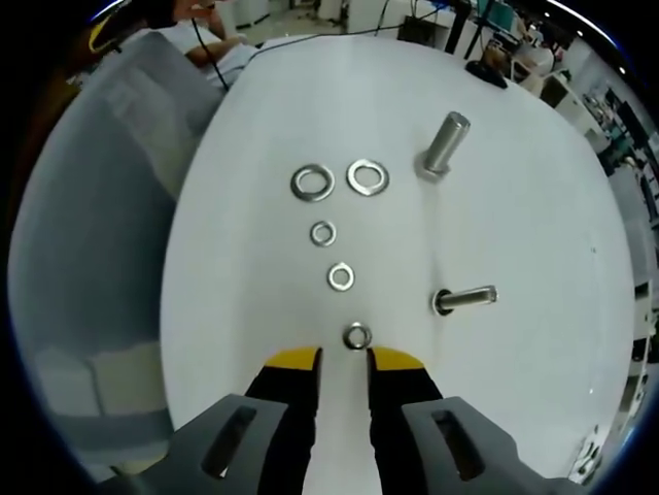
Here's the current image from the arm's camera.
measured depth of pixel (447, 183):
172 millimeters.
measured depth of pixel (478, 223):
162 millimeters.
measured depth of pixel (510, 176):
182 millimeters.
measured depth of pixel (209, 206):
159 millimeters.
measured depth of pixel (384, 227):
157 millimeters.
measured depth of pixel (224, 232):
153 millimeters.
